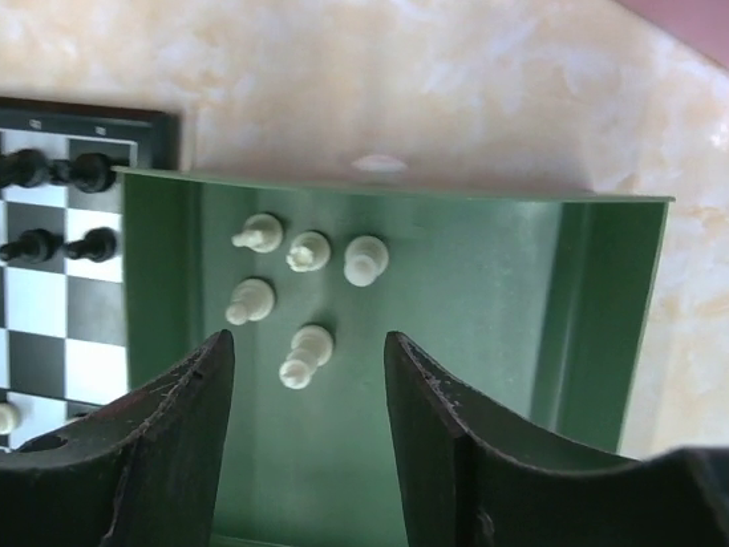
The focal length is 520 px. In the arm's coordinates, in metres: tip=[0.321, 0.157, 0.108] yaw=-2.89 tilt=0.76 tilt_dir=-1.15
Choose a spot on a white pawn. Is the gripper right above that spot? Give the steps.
White pawn: at (312, 344)
Going straight down, the gripper lands at: (344, 290)
Gap right in the image ≈ -0.013 m
Gap up in the image ≈ -0.023 m
Image right, in the arm's axes = (cos(yaw), sin(yaw)) = (cos(-2.89), sin(-2.89)) = (-0.969, -0.249)
Image up, in the arm's axes = (-sin(yaw), cos(yaw)) = (0.249, -0.969)
Move = gap right × image right + gap up × image up = -0.013 × (-0.969, -0.249) + (-0.023) × (0.249, -0.969) = (0.007, 0.026) m
Goal = tip + move = (0.321, 0.157) + (0.007, 0.026) = (0.328, 0.183) m
Length of the move = √(0.007² + 0.026²) = 0.027 m
Lined up (within 0.02 m)? 0.027 ≥ 0.02, so no
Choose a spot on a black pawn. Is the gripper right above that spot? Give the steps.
Black pawn: at (35, 247)
Going straight down, the gripper lands at: (344, 290)
Gap right in the image ≈ -0.142 m
Gap up in the image ≈ 0.019 m
Image right, in the arm's axes = (cos(yaw), sin(yaw)) = (cos(-2.89), sin(-2.89)) = (-0.969, -0.249)
Image up, in the arm's axes = (-sin(yaw), cos(yaw)) = (0.249, -0.969)
Move = gap right × image right + gap up × image up = -0.142 × (-0.969, -0.249) + 0.019 × (0.249, -0.969) = (0.142, 0.017) m
Goal = tip + move = (0.321, 0.157) + (0.142, 0.017) = (0.463, 0.174) m
Length of the move = √(0.142² + 0.017²) = 0.143 m
Lined up (within 0.02 m)? 0.143 ≥ 0.02, so no
